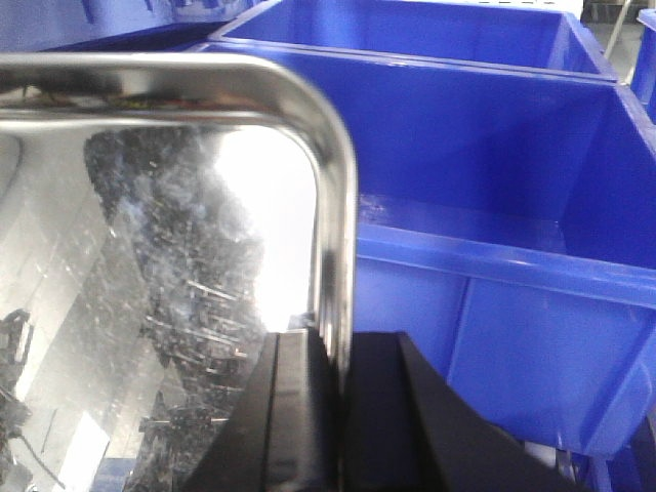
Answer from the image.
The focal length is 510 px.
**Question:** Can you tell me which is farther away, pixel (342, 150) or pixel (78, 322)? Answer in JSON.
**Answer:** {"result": "pixel (78, 322)"}

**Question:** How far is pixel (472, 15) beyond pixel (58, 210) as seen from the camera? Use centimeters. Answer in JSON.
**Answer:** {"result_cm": 66.1}

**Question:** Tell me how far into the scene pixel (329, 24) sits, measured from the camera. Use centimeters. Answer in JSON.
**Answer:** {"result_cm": 89.5}

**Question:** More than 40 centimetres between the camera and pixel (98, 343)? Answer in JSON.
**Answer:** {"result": false}

